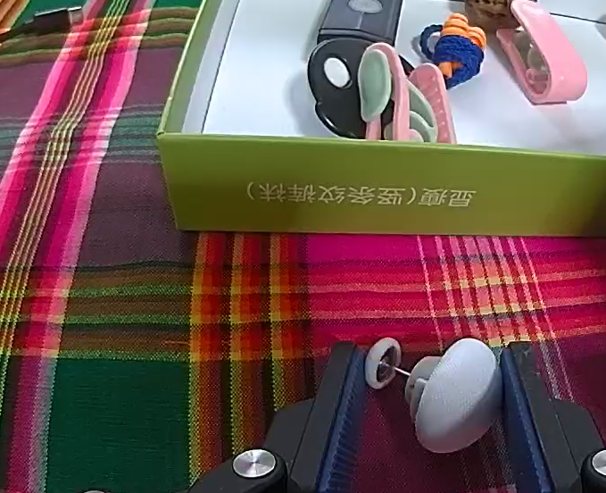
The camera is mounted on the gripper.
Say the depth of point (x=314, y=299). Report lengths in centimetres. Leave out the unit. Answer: 14.1
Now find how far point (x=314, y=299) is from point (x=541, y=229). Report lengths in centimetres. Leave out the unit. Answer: 6.8
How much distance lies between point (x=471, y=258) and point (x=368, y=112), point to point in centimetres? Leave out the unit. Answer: 5.0
